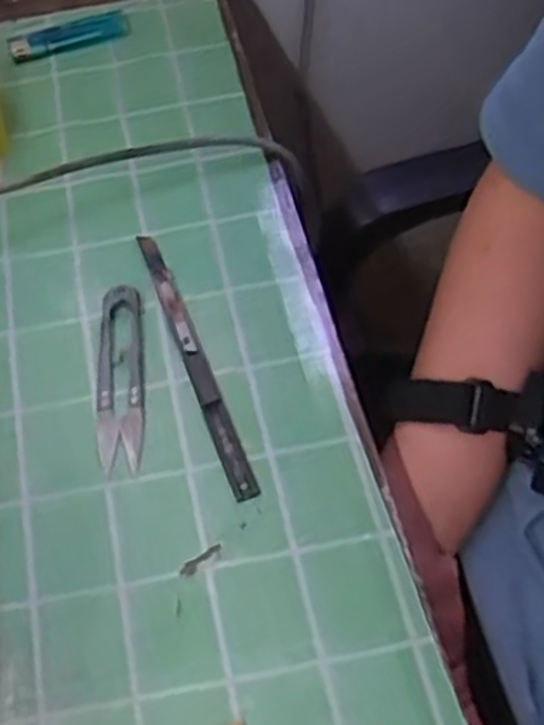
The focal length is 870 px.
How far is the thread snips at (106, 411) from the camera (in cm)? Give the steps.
Opposite edges: (132, 286), (132, 473)
Physical size parallel to the image plane ≈ 9.2 cm
Apparent size = 473 - 286 = 187 px
Distance = focal length * physical size / apparent size = 870 * 9.2 / 187 = 42.8 cm
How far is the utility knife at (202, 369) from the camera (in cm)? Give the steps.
Opposite edges: (144, 235), (249, 500)
Physical size parallel to the image plane ≈ 14.1 cm
Apparent size = sqrt((249 - 144)^2 + (500 - 235)^2) = 285 px
Distance = focal length * physical size / apparent size = 870 * 14.1 / 285 = 43.0 cm
